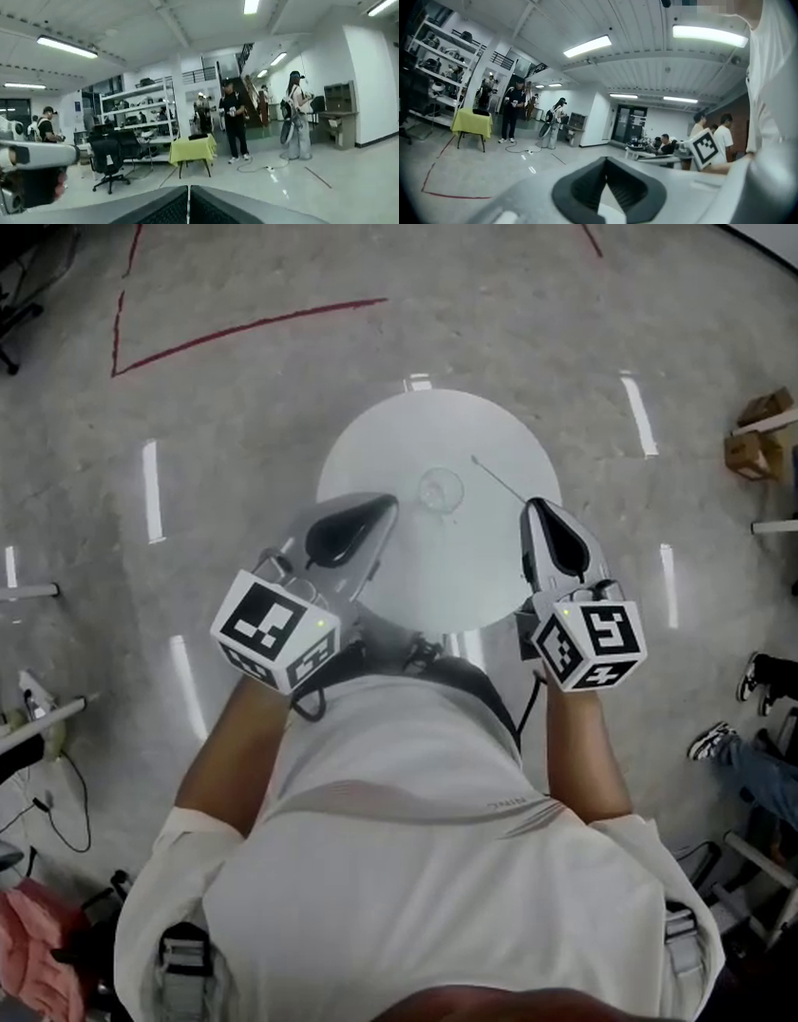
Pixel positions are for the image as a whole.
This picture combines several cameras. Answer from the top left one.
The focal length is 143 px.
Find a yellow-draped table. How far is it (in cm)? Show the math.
Location: (194, 148)
Opposite edges: (169, 156), (215, 155)
Apparent size = √((215 - 169)² + (156 - 155)²) = 46 px
Physical size ≈ 83.4 cm
Distance = focal length · physical size / apparent size = 143 · 83.4 / 46 = 259.3 cm
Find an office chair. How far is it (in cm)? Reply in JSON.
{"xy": [109, 160], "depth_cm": 229.8}
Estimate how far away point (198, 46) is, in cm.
356.6
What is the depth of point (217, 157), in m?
3.52
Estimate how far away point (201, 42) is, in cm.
352.4
